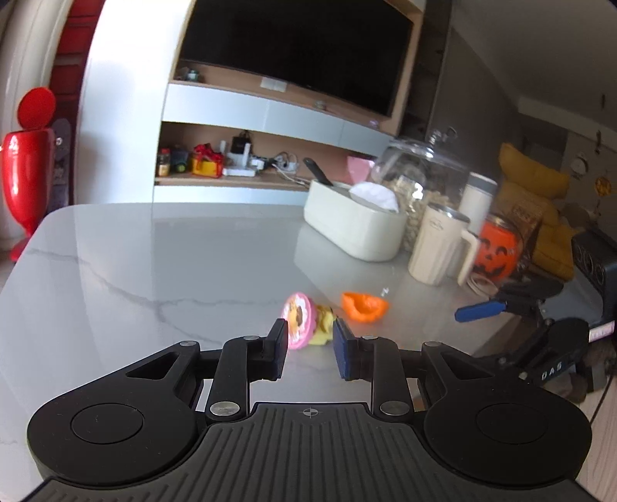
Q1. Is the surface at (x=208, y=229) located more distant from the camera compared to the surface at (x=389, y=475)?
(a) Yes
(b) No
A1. a

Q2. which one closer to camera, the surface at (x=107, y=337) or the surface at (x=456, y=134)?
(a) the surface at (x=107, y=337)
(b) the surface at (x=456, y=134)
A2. a

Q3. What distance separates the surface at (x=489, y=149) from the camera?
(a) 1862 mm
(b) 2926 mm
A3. b

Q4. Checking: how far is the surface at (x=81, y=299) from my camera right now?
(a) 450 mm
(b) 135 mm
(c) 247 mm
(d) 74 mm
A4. c

